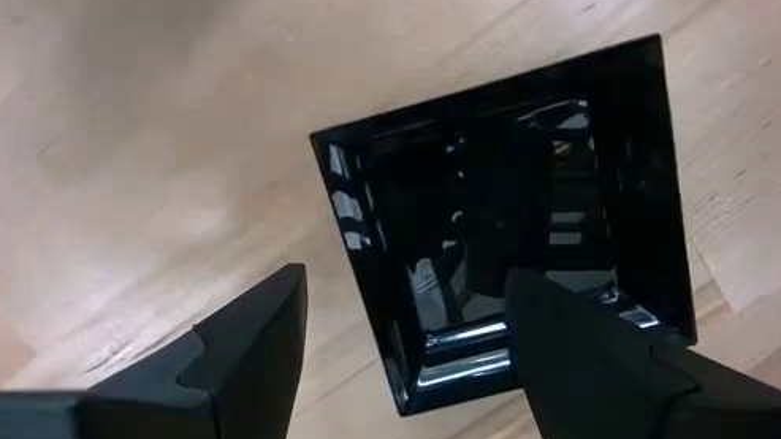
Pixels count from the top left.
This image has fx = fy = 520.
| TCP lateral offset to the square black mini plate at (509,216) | right by 20 mm |
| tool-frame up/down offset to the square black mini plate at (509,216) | up by 15 mm |
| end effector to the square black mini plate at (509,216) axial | 6 mm |
